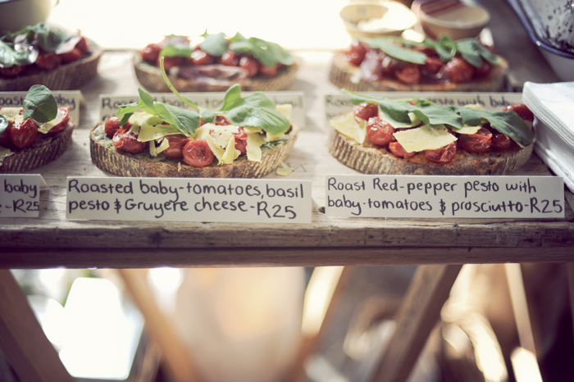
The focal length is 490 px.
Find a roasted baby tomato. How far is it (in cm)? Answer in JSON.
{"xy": [476, 141], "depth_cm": 34.6}
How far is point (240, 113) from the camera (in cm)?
33.7
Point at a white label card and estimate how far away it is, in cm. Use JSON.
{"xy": [189, 199], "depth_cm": 30.3}
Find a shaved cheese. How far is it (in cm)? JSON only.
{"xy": [425, 138], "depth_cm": 33.6}
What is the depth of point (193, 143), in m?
0.322
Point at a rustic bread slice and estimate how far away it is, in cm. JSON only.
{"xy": [179, 166], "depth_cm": 32.8}
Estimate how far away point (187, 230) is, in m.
0.302
